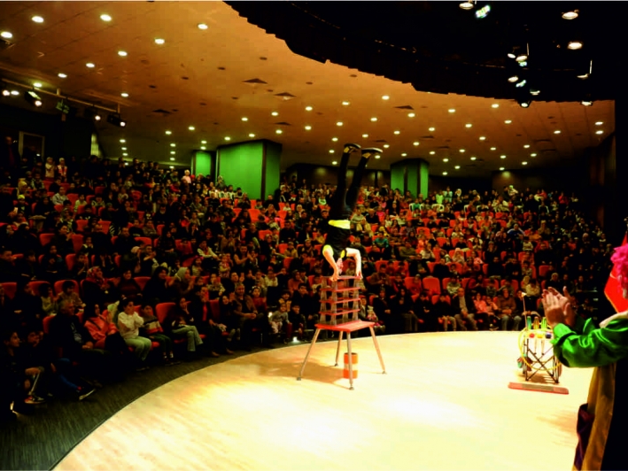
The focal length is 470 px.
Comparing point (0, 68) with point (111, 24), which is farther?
point (0, 68)

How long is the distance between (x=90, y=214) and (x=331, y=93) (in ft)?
18.1

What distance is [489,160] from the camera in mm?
18412

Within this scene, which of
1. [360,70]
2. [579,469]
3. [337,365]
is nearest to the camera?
[579,469]

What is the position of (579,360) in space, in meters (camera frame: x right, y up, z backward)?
(0.98, -0.46, -1.74)

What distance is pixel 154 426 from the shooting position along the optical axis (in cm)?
353

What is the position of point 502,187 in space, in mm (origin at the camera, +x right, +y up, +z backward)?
(8374, 2144, -20981)

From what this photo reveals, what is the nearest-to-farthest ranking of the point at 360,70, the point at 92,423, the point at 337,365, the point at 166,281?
1. the point at 92,423
2. the point at 337,365
3. the point at 166,281
4. the point at 360,70

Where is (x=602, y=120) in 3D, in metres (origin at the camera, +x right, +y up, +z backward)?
(7.27, 2.89, -11.93)

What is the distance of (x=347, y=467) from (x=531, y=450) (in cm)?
132

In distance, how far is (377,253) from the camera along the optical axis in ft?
34.8

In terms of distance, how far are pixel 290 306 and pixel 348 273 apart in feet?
4.84

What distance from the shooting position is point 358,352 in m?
6.19

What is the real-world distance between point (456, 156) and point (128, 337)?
49.1 ft

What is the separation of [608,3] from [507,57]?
162 cm

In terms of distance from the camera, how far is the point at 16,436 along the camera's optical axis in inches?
131

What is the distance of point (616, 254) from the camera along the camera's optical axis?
5.89ft

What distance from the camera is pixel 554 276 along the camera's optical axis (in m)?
9.39

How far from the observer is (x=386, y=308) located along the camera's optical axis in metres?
8.21

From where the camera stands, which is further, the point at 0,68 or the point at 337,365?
the point at 0,68

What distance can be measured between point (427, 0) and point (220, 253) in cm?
567

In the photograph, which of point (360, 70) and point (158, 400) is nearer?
point (158, 400)

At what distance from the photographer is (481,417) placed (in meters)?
3.85
